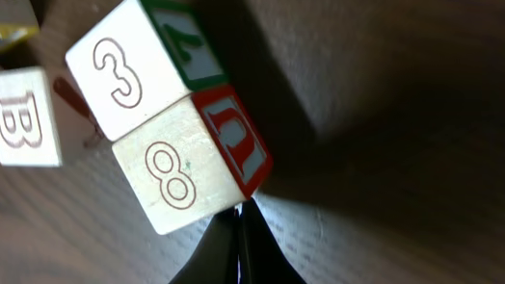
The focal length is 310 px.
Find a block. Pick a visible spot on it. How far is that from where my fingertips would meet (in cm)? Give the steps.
Where the fingertips would meet: at (231, 225), depth ≈ 9.5 cm
Block: at (142, 60), depth ≈ 7.8 cm
Ahead = object depth - fingertip depth = 7.8 - 9.5 = -1.7 cm
Right of the fingertips ≈ -2.2 cm
Down from the fingertips ≈ -4.7 cm
Total distance = √(ahead² + right² + down²) = √((-1.7)² + (-2.2)² + (-4.7)²) = 5.5 cm
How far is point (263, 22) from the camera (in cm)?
9.6
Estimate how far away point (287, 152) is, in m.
0.10
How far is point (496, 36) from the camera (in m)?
0.08
